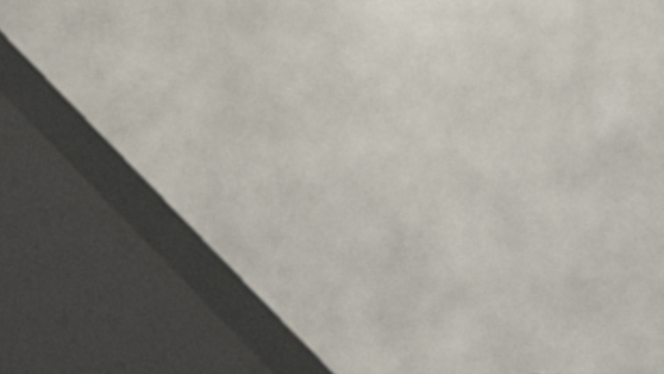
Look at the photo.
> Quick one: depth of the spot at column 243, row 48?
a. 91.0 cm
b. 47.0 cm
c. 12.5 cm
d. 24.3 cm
a
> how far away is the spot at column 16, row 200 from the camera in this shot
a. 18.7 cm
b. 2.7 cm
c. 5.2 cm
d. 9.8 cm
a
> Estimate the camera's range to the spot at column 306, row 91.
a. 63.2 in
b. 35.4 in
b
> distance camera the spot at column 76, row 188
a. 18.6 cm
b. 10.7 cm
a
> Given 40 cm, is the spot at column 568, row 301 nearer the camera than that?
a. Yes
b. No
b
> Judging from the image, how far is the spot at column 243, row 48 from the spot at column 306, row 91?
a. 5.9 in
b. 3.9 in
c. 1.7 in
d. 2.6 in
d
